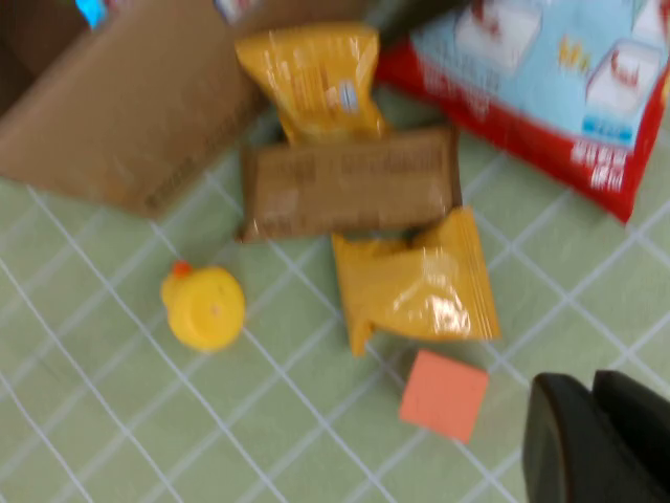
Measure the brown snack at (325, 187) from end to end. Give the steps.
Physical size ≈ 11.9 cm
Edge pixels: (246, 197), (458, 173)
Size in pixels = sqrt((458 - 246)^2 + (197 - 173)^2) = 213 px
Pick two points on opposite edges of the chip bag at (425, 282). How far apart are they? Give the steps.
Physical size ≈ 7.3 cm
Edge pixels: (342, 299), (486, 271)
Size in pixels = sqrt((486 - 342)^2 + (299 - 271)^2) = 147 px
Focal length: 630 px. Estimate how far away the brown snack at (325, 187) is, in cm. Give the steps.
Depth = focal length * physical size / size in pixels = 630 * 11.9 / 213 = 35.2 cm
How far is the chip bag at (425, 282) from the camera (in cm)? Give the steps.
Depth = focal length * physical size / size in pixels = 630 * 7.3 / 147 = 31.3 cm
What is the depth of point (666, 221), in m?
0.33
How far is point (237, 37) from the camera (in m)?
0.29
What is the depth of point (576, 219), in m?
0.34
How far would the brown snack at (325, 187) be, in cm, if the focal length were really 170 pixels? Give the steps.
Depth = focal length * physical size / size in pixels = 170 * 11.9 / 213 = 9.5 cm
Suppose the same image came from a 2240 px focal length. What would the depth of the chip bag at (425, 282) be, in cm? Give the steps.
Depth = focal length * physical size / size in pixels = 2240 * 7.3 / 147 = 111.2 cm
